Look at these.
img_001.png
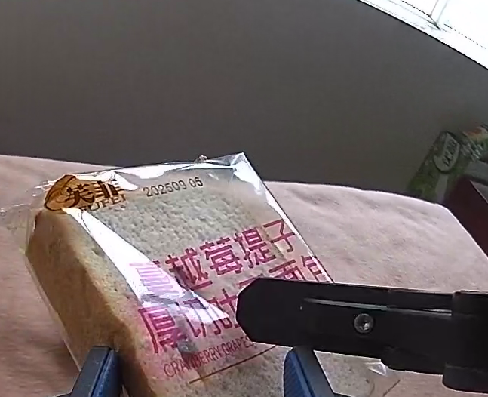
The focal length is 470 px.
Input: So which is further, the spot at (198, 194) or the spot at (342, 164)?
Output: The spot at (342, 164).
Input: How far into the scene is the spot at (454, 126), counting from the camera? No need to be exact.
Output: Around 104 centimetres.
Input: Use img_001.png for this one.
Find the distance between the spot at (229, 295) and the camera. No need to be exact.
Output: Around 13 centimetres.
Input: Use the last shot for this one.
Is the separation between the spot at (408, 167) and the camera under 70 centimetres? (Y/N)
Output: N.
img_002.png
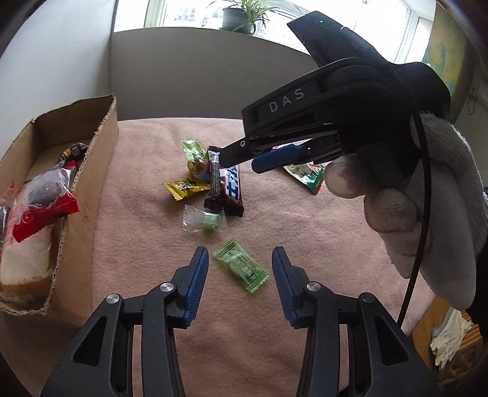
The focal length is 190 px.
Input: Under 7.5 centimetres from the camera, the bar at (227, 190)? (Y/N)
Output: N.
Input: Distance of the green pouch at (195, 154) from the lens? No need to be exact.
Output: Around 19 centimetres.
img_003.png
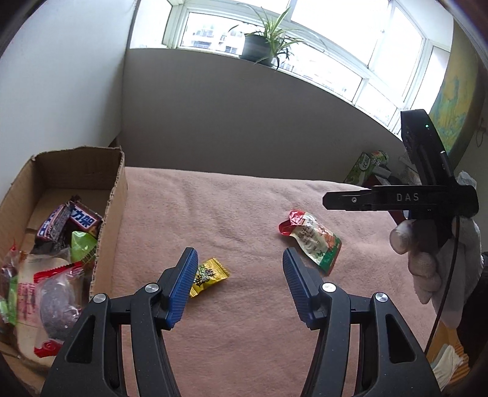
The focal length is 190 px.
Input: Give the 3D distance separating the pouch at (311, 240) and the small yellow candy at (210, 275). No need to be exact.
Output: Around 14 centimetres.
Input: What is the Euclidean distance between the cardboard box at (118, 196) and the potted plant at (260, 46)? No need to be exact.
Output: Around 68 centimetres.
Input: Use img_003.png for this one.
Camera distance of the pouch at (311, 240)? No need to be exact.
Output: Around 24 centimetres.
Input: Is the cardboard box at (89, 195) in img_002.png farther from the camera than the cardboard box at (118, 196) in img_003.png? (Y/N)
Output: N.
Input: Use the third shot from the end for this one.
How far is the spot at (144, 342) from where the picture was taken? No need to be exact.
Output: Around 11 centimetres.
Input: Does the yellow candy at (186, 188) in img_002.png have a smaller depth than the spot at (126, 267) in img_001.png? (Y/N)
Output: N.
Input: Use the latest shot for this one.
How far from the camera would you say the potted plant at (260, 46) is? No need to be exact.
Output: Around 50 centimetres.
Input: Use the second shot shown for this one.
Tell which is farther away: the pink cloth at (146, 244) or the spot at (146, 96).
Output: The spot at (146, 96).
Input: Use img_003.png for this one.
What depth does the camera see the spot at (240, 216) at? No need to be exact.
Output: Around 25 centimetres.
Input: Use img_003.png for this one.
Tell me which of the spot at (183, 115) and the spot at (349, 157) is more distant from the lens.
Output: The spot at (349, 157).
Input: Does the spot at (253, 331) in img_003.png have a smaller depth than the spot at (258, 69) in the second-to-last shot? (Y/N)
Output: Y.
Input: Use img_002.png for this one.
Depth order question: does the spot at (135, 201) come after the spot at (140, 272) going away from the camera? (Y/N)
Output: Y.
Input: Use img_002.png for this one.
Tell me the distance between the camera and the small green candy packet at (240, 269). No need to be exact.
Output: Around 15 centimetres.
